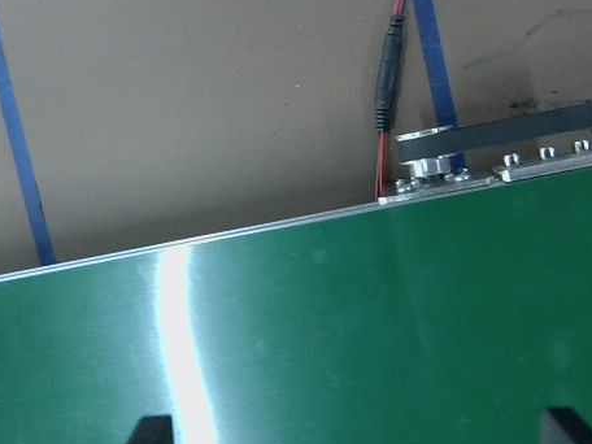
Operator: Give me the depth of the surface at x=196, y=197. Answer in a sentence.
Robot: The distance from the camera to the surface at x=196, y=197 comes out to 33.8 cm.
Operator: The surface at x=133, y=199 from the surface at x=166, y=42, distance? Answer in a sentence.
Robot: The estimated distance from the surface at x=166, y=42 to the surface at x=133, y=199 is 9.0 cm.
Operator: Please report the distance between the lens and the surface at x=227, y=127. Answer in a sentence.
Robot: The z-distance from the camera to the surface at x=227, y=127 is 32.9 cm.
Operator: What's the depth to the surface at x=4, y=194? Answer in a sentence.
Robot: The surface at x=4, y=194 appears at a camera distance of 35.7 cm.
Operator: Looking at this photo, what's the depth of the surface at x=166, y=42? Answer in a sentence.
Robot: Relative to the camera, the surface at x=166, y=42 sits at a depth of 32.8 cm.
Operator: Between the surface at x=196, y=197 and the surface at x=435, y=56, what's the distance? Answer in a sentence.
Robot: Going straight from the surface at x=196, y=197 to the surface at x=435, y=56 covers 15.0 cm.
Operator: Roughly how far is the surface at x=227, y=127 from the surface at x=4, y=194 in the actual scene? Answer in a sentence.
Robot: The surface at x=4, y=194 lies at a distance from the surface at x=227, y=127 of about 14.1 cm.
